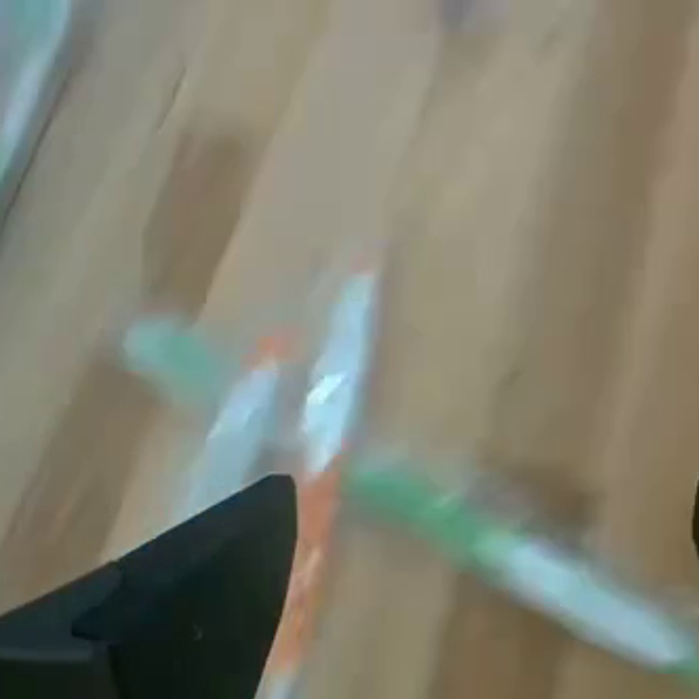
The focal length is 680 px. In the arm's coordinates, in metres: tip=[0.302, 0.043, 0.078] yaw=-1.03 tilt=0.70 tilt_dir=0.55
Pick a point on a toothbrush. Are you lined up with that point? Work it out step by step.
Toothbrush: at (548, 577)
Going straight down, the gripper lands at: (484, 559)
Offset right in the image ≈ 0.018 m
Offset up in the image ≈ -0.005 m
Image right, in the arm's axes = (cos(yaw), sin(yaw)) = (cos(-1.03), sin(-1.03)) = (0.515, -0.857)
Image up, in the arm's axes = (-sin(yaw), cos(yaw)) = (0.857, 0.515)
Move = offset right × image right + offset up × image up = 0.018 × (0.515, -0.857) + (-0.005) × (0.857, 0.515) = (0.005, -0.018) m
Target = tip + move = (0.302, 0.043) + (0.005, -0.018) = (0.307, 0.025) m
Length of the move = √(0.005² + (-0.018)²) = 0.019 m
Lined up (within 0.02 m)? 0.019 < 0.02, so yes
